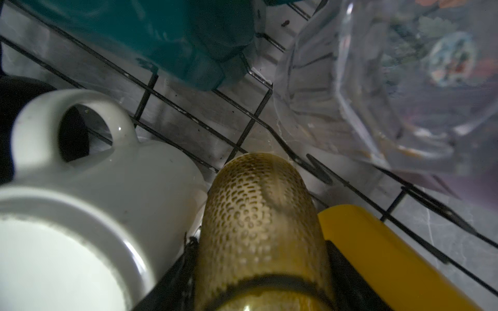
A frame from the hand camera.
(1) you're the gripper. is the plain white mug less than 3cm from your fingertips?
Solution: Nope
